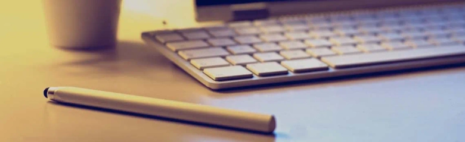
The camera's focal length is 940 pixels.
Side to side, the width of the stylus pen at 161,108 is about 7 mm.
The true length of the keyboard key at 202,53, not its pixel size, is 28 mm.
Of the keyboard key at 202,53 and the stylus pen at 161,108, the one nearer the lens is the stylus pen.
